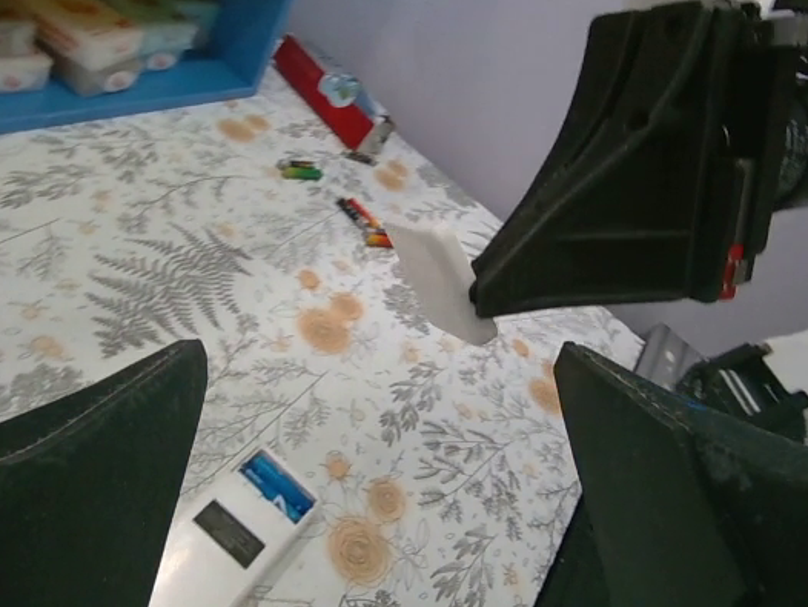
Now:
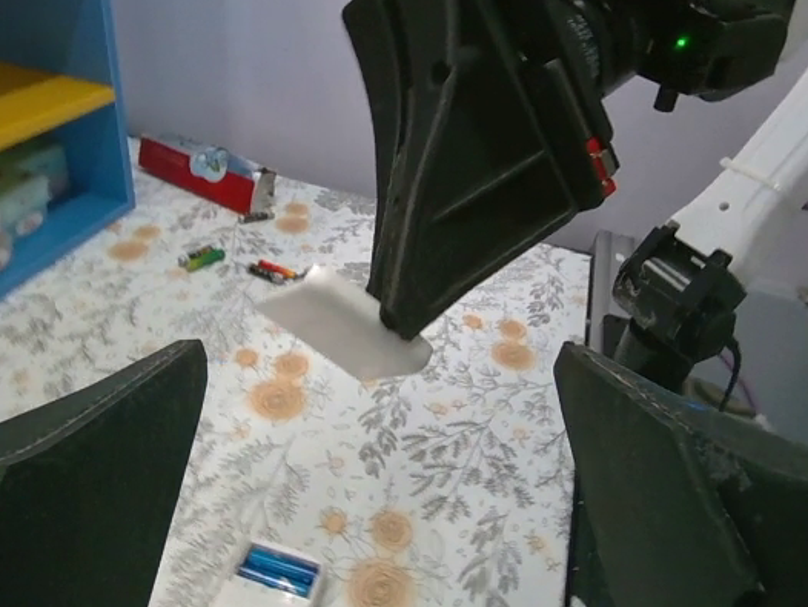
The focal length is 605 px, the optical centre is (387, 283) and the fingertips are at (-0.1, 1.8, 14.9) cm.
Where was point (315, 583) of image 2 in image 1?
[306, 514]
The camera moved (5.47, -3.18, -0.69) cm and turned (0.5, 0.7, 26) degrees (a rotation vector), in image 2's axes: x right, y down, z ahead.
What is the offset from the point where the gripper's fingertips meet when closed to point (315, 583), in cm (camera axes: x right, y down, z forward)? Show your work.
Match in image 1: (306, 514)
Lens distortion: small
Corrected for the turn = (306, 514) rotated by (-0.5, -0.7, -26) degrees = (410, 534)
Shift in x = 410 − 315 = 95 px
Pixels from centre = 410 − 387 = 23 px
Depth = (focal length × move right − pixels from centre × move ahead) ÷ shift = (605 × 5.47 − 23 × (-0.69)) ÷ 95 = (3309.35 − (-15.87)) ÷ 95 = 3325.22 ÷ 95 = 35.0 cm
Right of the camera = (x − centre x) × depth ÷ focal length = (315 − 387) × 35.0 ÷ 605 = -4.2 cm
Down from the camera = (y − centre y) × depth ÷ focal length = (583 − 283) × 35.0 ÷ 605 = 17.4 cm
From the fingertips = (right, down, depth) − fingertips = (-4.2, 17.4, 35.0) − (-0.1, 1.8, 14.9) = (-4.1, 15.6, 20.1) cm
Between the fingers? no
